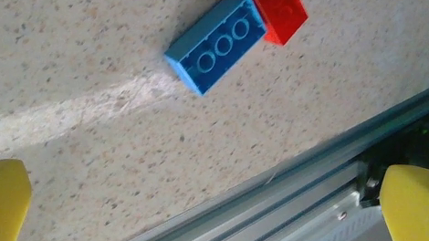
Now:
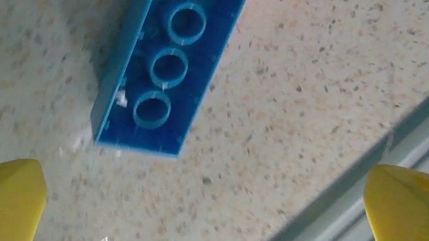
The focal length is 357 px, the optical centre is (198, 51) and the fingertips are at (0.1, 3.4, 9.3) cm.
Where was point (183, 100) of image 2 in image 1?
[220, 66]
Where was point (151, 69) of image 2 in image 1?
[217, 41]
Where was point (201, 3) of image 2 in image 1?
[249, 23]
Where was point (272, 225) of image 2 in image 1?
[195, 198]
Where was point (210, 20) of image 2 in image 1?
[248, 33]
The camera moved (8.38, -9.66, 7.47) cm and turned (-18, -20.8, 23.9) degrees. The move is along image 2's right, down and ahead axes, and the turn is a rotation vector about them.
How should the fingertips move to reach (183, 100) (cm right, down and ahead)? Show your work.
Match in image 1: (220, 66)
Lens distortion: small
Without the rotation = (220, 66) rotated by (18, 20.8, -23.9) degrees = (340, -92)
Parallax in y = -92 - 100 = -192 px
Pixels from centre = -92 - 51 = -143 px
Depth = (focal length × move down - pixels from centre × move ahead) / parallax = (357 × (-9.66) - (-143) × 7.47) / (-192) = (-3448.62 - (-1068.21)) / (-192) = -2380.41 / (-192) = 12.4 cm
Right of the camera = (x - centre x) × depth / focal length = (183 - 198) × 12.4 / 357 = -0.5 cm
Down from the camera = (y - centre y) × depth / focal length = (100 - 51) × 12.4 / 357 = 1.7 cm
Offset = (right, down, depth) - fingertips = (-0.5, 1.7, 12.4) - (0.1, 3.4, 9.3) = (-0.6, -1.7, 3.1) cm
Between the fingers? no
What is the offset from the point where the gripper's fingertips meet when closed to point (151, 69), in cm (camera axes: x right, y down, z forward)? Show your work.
Match in image 1: (217, 41)
Lens distortion: small
Without the rotation = (217, 41) rotated by (18, 20.8, -23.9) degrees = (326, -118)
Parallax in y = -118 - 69 = -187 px
Pixels from centre = -118 - 51 = -169 px
Depth = (focal length × move down - pixels from centre × move ahead) / parallax = (357 × (-9.66) - (-169) × 7.47) / (-187) = (-3448.62 - (-1262.43)) / (-187) = -2186.19 / (-187) = 11.7 cm
Right of the camera = (x - centre x) × depth / focal length = (151 - 198) × 11.7 / 357 = -1.5 cm
Down from the camera = (y - centre y) × depth / focal length = (69 - 51) × 11.7 / 357 = 0.6 cm
Offset = (right, down, depth) - fingertips = (-1.5, 0.6, 11.7) - (0.1, 3.4, 9.3) = (-1.6, -2.8, 2.4) cm
Between the fingers? no
